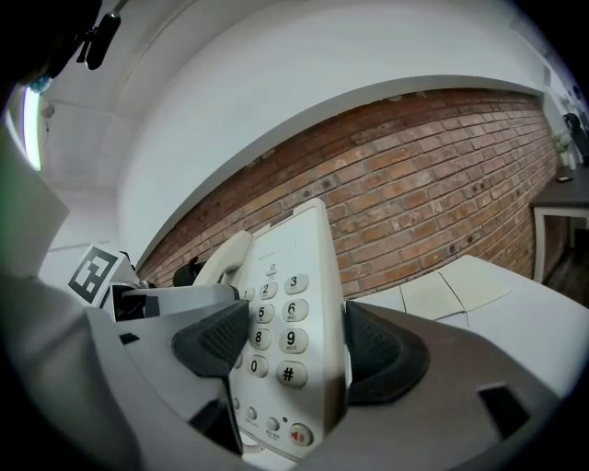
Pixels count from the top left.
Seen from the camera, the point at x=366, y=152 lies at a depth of 18 in.
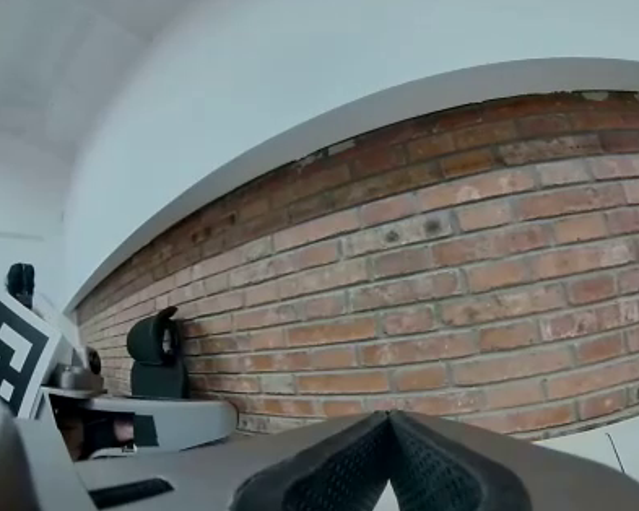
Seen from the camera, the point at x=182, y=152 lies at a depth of 26 in.
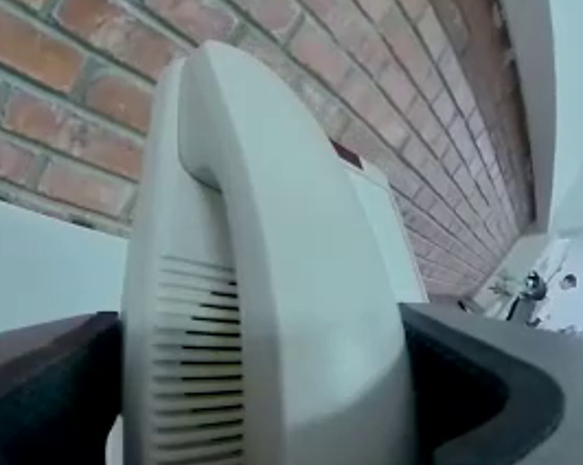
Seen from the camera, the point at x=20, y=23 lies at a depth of 8 in.
